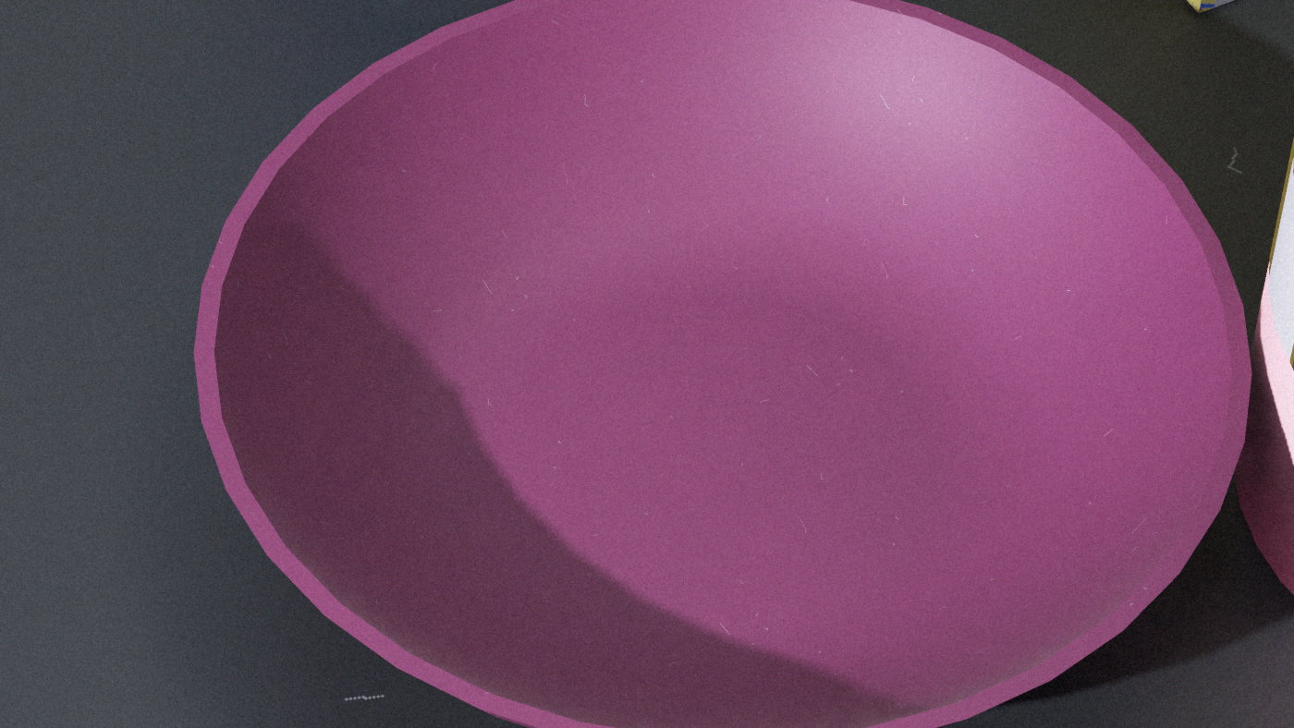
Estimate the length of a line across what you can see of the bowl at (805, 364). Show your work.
Physical size ≈ 15.5 cm
Edge pixels: (195, 364), (1250, 364)
Size in the image = 1250 − 195 = 1055 px
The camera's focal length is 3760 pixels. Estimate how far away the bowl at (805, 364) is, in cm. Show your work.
Distance from the camera = focal length × physical size / size in the image = 3760 × 15.5 / 1055 = 55.2 cm
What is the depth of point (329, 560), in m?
0.541
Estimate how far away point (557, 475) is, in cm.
57.6
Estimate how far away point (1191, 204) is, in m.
0.576
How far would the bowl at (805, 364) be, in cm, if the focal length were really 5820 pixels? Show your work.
Distance from the camera = focal length × physical size / size in the image = 5820 × 15.5 / 1055 = 85.5 cm
